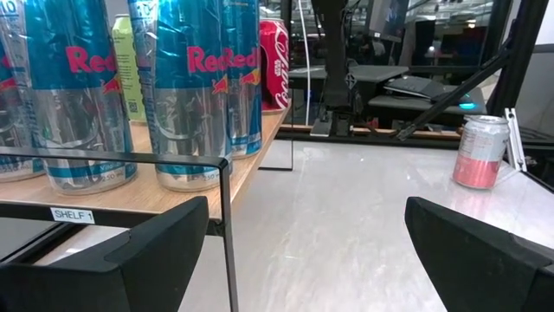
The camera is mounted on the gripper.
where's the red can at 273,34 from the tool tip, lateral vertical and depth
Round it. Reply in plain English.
It needs 2 cm to the left, 8 cm up and 29 cm forward.
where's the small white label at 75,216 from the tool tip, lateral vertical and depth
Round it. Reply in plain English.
It needs 13 cm to the left, 3 cm down and 4 cm forward.
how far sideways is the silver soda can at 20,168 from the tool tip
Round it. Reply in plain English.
Maybe 19 cm to the left.
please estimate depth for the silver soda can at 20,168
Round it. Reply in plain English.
Close to 19 cm.
